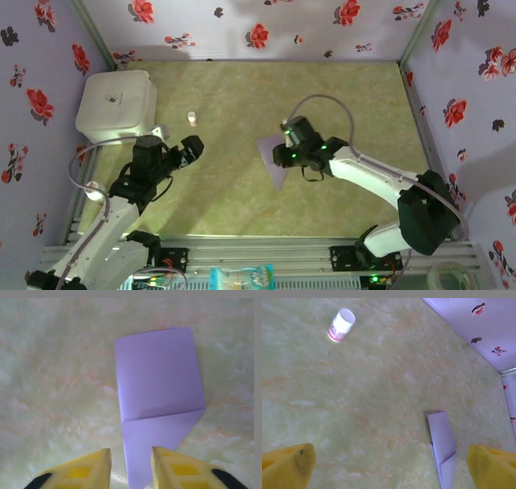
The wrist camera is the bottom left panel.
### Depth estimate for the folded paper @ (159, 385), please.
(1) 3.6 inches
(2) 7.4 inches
(2) 7.4 inches

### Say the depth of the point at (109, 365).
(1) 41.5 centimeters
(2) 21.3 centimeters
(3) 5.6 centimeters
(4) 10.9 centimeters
(2) 21.3 centimeters

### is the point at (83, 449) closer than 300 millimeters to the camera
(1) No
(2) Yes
(2) Yes

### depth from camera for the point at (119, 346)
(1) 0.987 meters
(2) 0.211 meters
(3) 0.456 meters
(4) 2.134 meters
(2) 0.211 meters

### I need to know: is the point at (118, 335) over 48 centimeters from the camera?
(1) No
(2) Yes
(1) No

